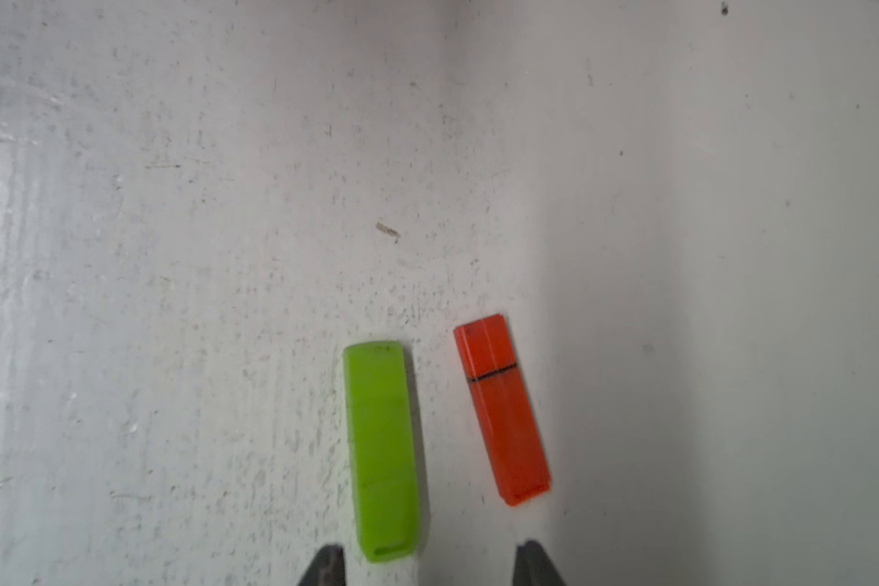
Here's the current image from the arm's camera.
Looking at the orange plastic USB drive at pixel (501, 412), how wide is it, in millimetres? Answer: 18 millimetres
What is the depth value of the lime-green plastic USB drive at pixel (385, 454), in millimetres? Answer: 144 millimetres
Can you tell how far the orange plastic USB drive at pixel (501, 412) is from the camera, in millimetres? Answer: 158 millimetres
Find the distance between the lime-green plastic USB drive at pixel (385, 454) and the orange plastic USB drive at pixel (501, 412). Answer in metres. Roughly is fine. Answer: 0.04 metres
